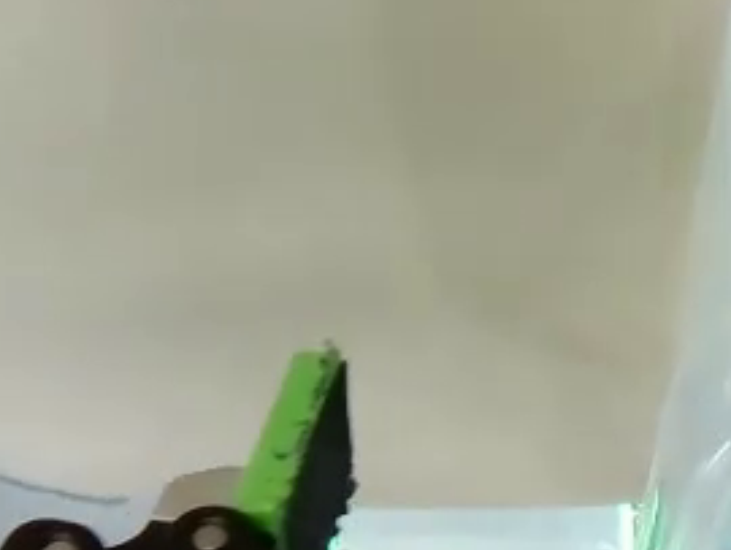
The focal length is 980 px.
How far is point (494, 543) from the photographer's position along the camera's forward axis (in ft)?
1.346

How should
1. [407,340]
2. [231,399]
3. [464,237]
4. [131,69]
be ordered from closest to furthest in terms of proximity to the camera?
1. [131,69]
2. [464,237]
3. [407,340]
4. [231,399]

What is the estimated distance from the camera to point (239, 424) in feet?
0.960

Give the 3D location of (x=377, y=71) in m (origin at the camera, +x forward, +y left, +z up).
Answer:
(0.190, -0.002, 0.040)

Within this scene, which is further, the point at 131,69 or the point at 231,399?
the point at 231,399

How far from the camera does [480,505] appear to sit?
0.308 m

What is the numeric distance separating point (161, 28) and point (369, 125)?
47mm

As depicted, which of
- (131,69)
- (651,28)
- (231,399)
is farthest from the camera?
(231,399)

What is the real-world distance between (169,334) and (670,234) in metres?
0.135

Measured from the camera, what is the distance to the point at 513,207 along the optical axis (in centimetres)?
21.1

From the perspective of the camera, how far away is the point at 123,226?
23.5 cm

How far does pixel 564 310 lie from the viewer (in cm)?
23.4

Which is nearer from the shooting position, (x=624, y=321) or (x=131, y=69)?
(x=131, y=69)

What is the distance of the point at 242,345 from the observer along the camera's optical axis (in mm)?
262

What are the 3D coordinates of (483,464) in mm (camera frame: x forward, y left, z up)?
(291, -34, -57)

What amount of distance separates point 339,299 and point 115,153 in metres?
0.065

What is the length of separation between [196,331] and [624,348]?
11.2 centimetres

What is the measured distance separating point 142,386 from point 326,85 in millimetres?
129

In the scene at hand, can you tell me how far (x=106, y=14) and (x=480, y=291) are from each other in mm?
106

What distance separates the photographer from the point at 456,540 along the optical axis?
1.355 feet

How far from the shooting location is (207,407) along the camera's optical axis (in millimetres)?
289

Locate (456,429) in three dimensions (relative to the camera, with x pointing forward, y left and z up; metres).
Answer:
(0.277, -0.025, -0.044)

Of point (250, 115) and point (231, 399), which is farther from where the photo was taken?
point (231, 399)
